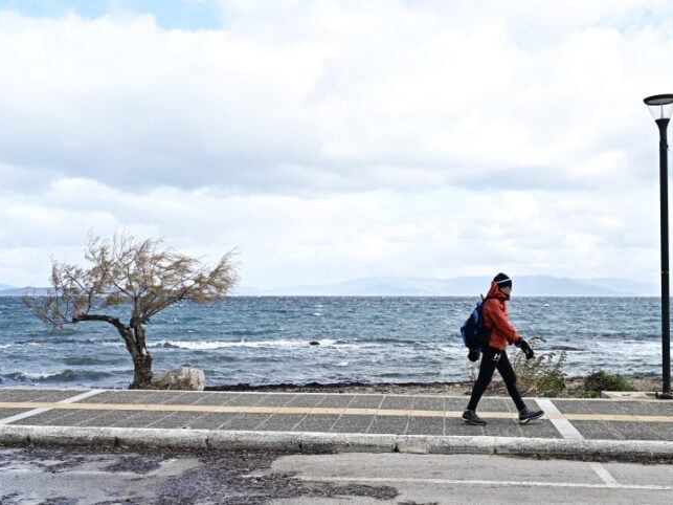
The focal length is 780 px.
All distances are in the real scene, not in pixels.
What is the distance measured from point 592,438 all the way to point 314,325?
56.7 metres

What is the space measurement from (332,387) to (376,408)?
11281 mm

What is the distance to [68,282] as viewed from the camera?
621 inches

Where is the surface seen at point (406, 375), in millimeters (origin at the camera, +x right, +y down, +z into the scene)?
(2380, 4175, 26558)

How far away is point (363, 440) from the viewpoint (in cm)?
793

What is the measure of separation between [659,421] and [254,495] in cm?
511

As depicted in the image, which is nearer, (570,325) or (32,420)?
(32,420)

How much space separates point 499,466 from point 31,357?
30.9m

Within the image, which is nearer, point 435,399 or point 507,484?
point 507,484

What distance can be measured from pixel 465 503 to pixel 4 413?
613 centimetres

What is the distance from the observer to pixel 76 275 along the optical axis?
15.7 meters

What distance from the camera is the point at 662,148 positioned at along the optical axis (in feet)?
37.6

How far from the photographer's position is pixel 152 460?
298 inches

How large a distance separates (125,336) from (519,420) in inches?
373

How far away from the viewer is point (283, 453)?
7.93m

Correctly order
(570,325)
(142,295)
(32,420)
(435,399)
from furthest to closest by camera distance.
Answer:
(570,325) → (142,295) → (435,399) → (32,420)

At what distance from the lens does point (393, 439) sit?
7.91 meters

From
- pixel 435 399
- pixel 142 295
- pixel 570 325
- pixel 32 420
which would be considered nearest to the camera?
pixel 32 420

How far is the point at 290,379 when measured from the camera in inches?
1008

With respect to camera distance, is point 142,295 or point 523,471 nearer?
point 523,471

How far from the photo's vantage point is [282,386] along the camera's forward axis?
2103 cm

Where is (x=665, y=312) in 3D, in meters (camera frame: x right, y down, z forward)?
(4.69, 0.86, 11.09)

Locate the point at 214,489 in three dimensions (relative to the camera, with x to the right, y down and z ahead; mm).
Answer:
(-997, 1931, 6413)
